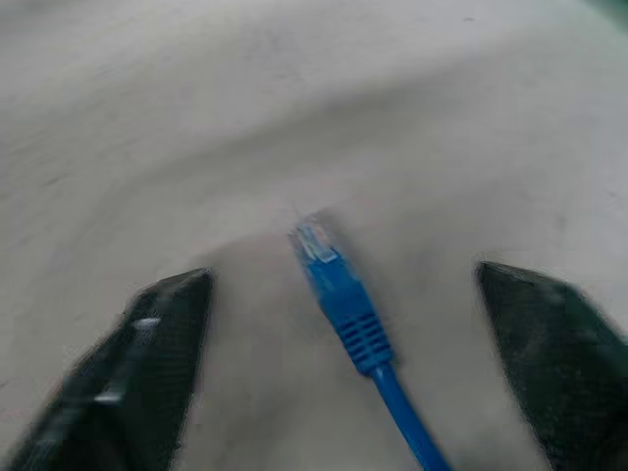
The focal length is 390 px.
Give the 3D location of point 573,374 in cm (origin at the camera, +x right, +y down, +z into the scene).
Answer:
(4.5, 2.4, 6.5)

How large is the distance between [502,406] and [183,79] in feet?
0.472

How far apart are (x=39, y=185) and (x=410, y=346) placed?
0.400 feet

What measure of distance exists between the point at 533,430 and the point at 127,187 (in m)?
0.122

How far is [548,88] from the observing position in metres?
0.130

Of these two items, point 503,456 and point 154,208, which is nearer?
point 503,456

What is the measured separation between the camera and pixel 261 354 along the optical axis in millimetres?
93

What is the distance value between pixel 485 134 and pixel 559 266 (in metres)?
0.047

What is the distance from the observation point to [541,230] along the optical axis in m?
0.105

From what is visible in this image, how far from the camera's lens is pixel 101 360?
63mm

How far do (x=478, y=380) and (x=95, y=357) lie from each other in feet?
0.257

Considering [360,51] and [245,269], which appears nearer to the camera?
[245,269]

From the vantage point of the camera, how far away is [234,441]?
3.24 inches

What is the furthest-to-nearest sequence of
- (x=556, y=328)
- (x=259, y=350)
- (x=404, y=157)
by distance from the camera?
(x=404, y=157), (x=259, y=350), (x=556, y=328)

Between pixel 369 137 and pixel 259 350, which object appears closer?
pixel 259 350

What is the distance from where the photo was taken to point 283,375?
0.294 ft

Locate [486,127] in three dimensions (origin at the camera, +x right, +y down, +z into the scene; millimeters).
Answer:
(57, -35, 123)

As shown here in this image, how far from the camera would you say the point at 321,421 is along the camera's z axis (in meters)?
0.084

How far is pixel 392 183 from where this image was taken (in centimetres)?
11.5

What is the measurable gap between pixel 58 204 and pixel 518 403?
0.135m

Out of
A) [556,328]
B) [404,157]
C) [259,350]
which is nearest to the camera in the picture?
[556,328]

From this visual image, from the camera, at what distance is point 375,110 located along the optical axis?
13.0cm

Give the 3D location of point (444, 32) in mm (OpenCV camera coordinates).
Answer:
(53, -78, 148)
